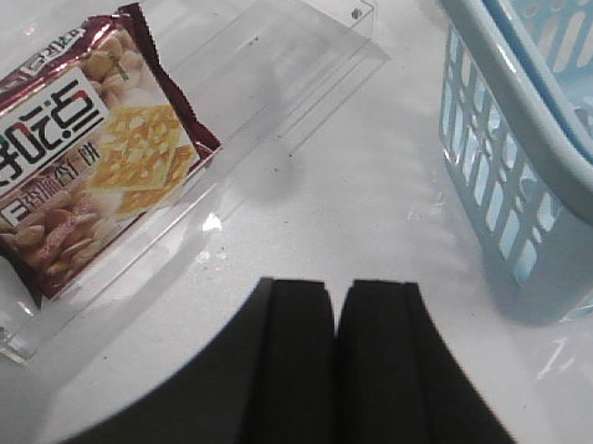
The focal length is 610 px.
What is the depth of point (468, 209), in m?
0.411
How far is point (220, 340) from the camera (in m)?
0.092
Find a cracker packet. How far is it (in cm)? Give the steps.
Pixel: (85, 139)
Edge pixels: (16, 69), (126, 229)
Size in pixels = √((126 - 16)² + (229 - 69)²) = 194 px
Actual size ≈ 11.1 cm
Distance from the camera = focal length · actual size / size in pixels = 610 · 11.1 / 194 = 34.9 cm
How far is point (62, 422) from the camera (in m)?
0.345
